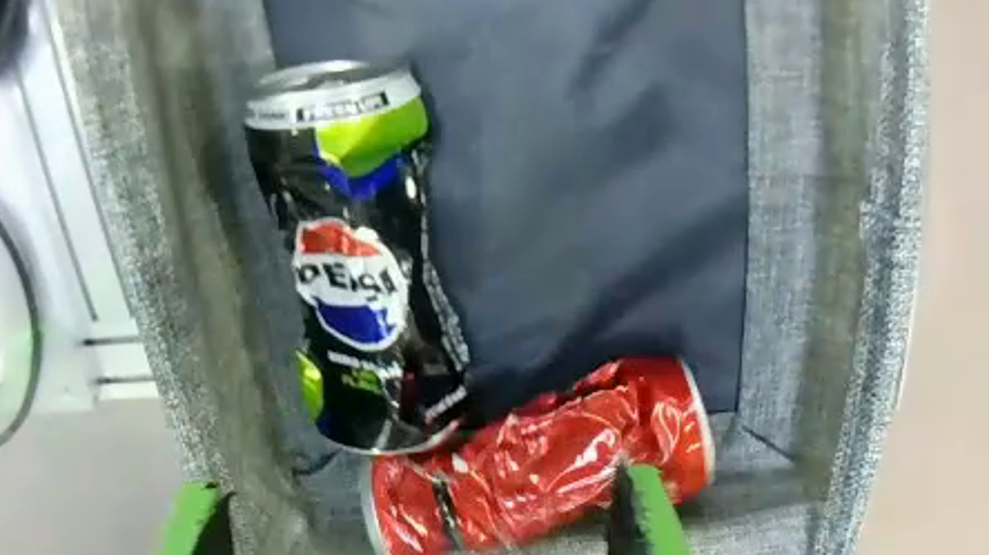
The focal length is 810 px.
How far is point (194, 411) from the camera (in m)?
0.252
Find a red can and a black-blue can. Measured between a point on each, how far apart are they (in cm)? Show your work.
Red can: pixel (542, 458), depth ≈ 28.5 cm
Black-blue can: pixel (355, 264), depth ≈ 25.5 cm
Offset across the image ≈ 9.5 cm
Depth offset = 28.5 - 25.5 = 3.0 cm
Straight-line distance = √(offset across the image² + depth offset²) = √(9.5² + 3.0²) = 10.0 cm
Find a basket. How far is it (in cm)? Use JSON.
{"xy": [141, 74], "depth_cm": 22.3}
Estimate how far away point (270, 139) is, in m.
0.251
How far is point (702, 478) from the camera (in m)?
0.275
